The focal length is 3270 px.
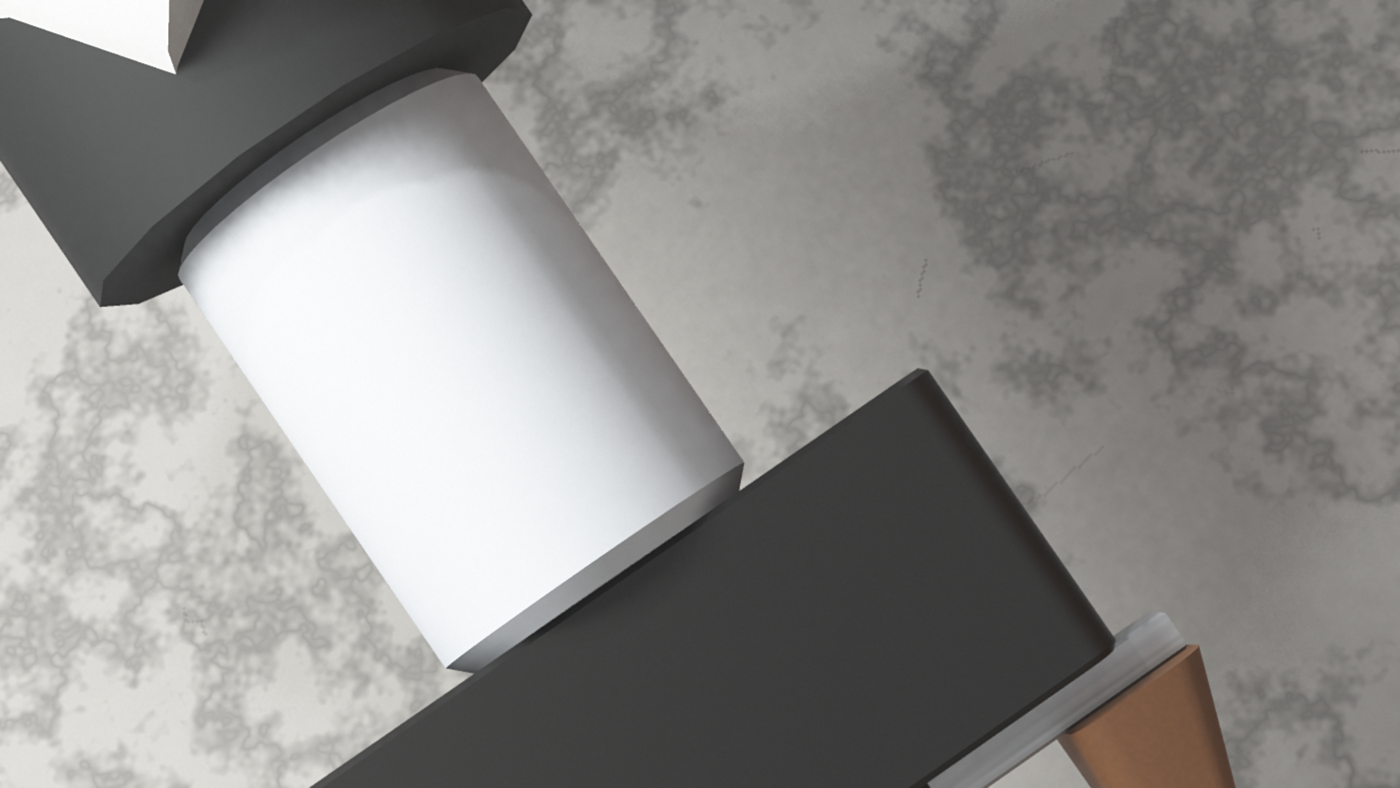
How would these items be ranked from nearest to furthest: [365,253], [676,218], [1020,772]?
[365,253] < [1020,772] < [676,218]

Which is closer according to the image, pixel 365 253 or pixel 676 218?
pixel 365 253

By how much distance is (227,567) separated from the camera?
60.0 centimetres

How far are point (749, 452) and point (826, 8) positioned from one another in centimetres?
8.8

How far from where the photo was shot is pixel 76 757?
1.948 ft

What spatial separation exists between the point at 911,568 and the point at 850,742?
0.078ft

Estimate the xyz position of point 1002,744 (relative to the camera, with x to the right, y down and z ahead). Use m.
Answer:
(0.040, 0.046, 0.433)

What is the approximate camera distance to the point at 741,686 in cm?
42.2

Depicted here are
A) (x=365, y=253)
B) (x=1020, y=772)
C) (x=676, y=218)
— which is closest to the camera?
(x=365, y=253)

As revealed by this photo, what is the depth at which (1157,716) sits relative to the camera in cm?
42.5

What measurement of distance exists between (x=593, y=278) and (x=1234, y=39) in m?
0.209

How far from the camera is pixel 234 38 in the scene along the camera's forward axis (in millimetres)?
409

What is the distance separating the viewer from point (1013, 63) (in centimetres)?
60.5

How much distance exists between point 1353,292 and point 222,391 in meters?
0.208

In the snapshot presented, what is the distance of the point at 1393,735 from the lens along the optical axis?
55.6 centimetres

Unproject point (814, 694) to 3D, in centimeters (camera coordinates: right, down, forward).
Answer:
(1.5, 3.9, 42.2)

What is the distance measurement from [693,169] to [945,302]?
5.5 centimetres

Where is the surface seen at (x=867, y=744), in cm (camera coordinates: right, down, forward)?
(2.2, 4.5, 42.1)

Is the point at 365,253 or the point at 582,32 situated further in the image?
the point at 582,32

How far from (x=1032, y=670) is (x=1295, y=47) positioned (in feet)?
0.692

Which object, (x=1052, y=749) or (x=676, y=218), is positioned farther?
(x=676, y=218)

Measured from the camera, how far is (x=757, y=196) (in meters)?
0.605

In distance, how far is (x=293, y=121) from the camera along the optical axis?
1.345ft
